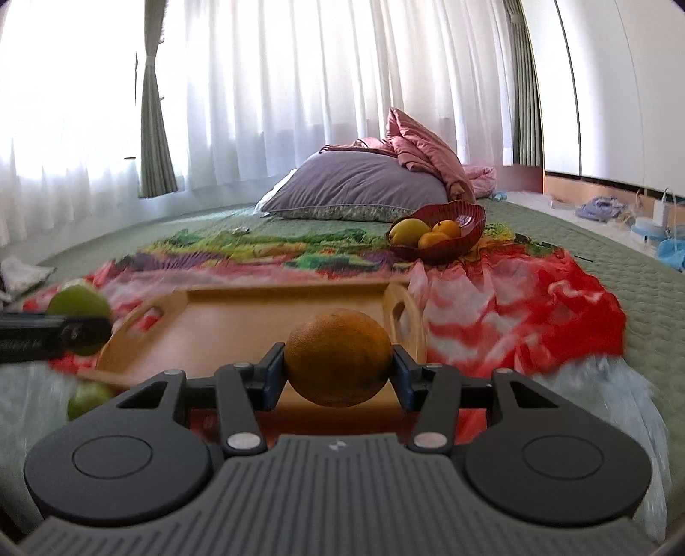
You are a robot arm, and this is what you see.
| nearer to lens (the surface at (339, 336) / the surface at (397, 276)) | surface at (339, 336) |
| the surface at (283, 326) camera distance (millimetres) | 388 |
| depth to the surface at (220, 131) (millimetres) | 1666 |
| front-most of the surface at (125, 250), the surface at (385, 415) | surface at (385, 415) |
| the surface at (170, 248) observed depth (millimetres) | 894 |
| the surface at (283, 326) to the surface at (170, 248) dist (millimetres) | 694 |
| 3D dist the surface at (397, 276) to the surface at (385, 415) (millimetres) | 326 |
